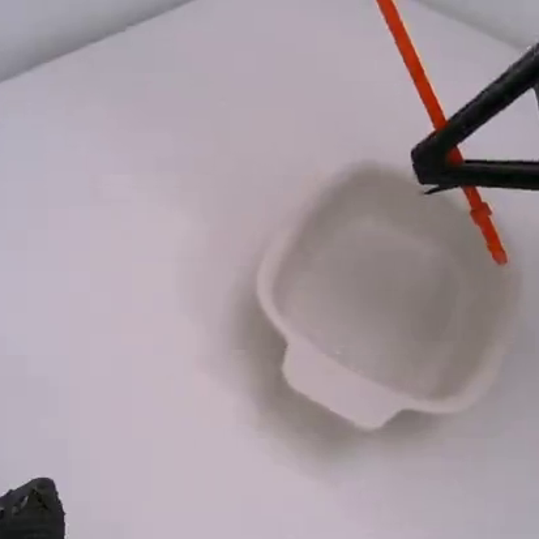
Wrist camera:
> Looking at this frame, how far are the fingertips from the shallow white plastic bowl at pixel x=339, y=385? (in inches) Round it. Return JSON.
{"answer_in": 6}
